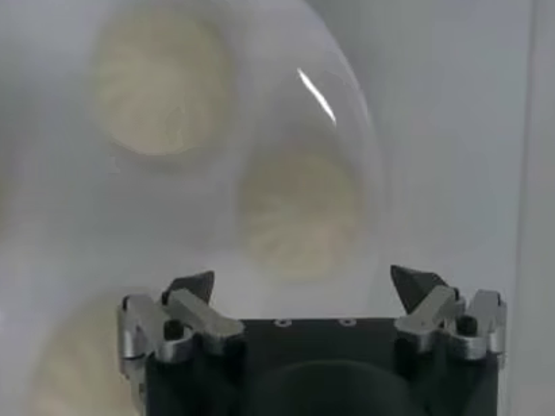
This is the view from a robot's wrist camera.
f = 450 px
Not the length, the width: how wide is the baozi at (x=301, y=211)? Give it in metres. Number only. 0.083
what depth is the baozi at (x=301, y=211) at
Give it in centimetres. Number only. 29.1
